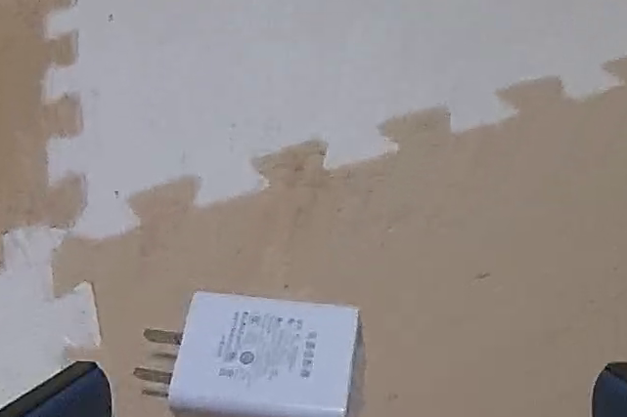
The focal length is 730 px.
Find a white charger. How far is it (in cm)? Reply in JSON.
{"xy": [268, 370], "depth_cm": 18.3}
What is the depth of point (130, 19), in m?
0.319
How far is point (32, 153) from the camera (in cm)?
27.0
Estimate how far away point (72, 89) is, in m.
0.292
